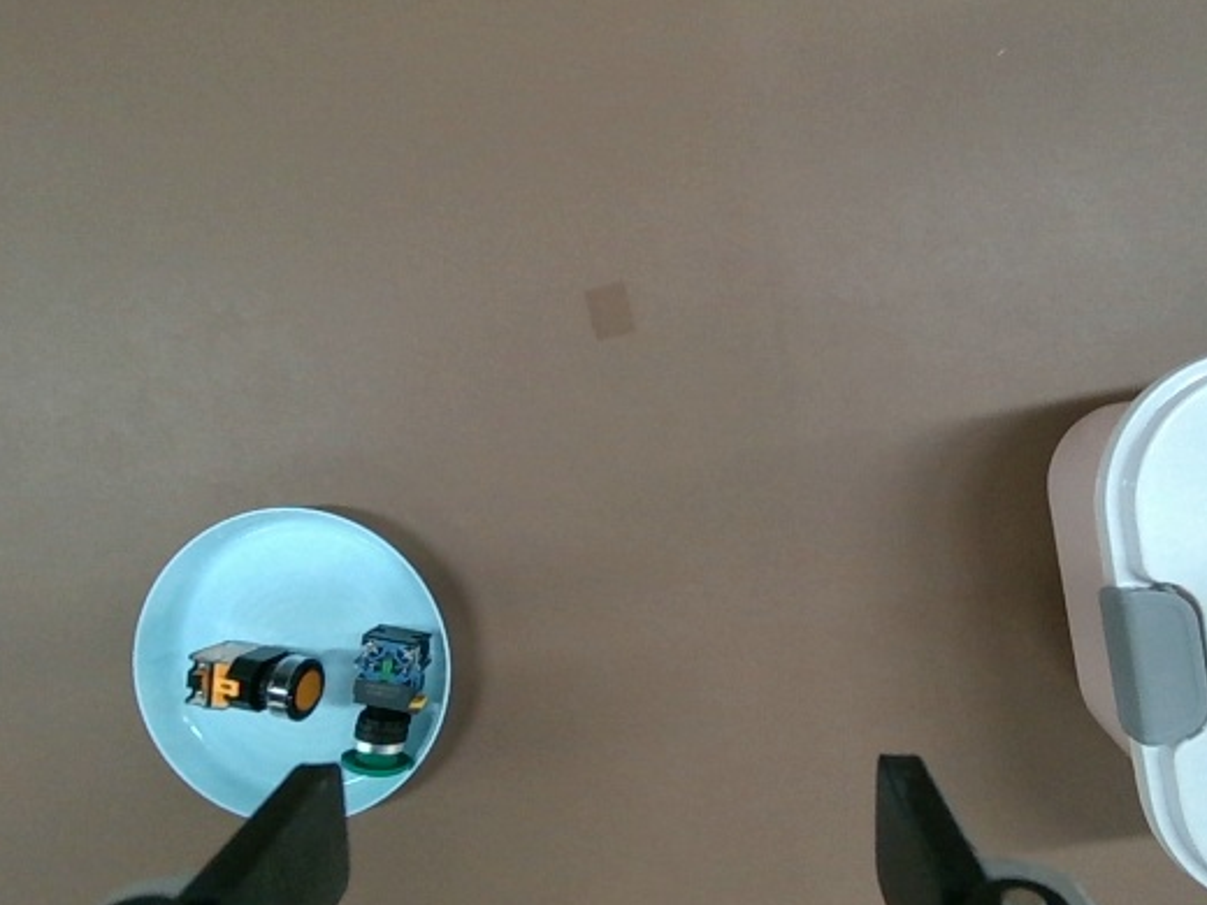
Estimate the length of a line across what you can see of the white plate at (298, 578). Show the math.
True size: about 18.0 cm
Edge pixels: (138, 694), (437, 610)
Size in the image = sqrt((437 - 138)^2 + (694 - 610)^2) = 311 px
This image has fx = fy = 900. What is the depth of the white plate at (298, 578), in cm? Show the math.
Distance = focal length * true size / size in the image = 900 * 18.0 / 311 = 52.1 cm
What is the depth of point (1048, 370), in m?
0.508
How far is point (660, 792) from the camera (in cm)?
52.5
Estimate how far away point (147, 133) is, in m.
0.523
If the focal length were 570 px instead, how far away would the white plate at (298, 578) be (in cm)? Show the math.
Distance = focal length * true size / size in the image = 570 * 18.0 / 311 = 33.0 cm
